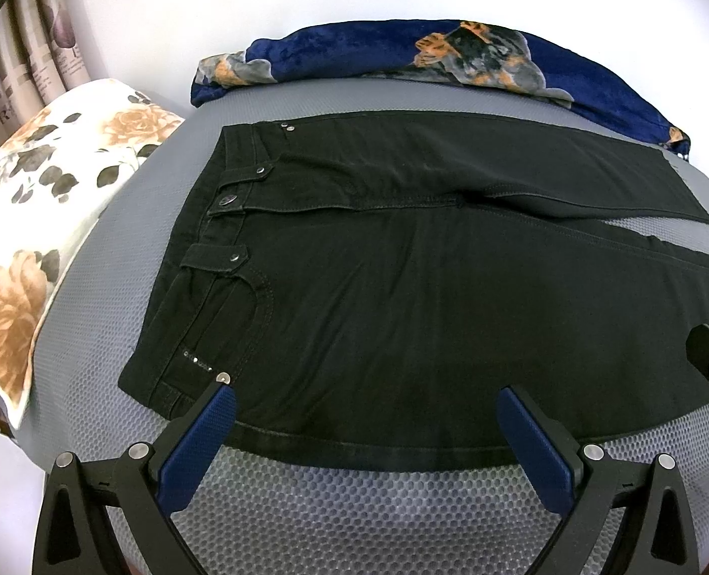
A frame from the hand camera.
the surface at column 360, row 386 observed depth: 0.177 m
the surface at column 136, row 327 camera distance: 0.220 m
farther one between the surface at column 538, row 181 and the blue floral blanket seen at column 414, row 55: the blue floral blanket seen at column 414, row 55
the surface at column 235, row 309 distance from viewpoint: 0.207 m
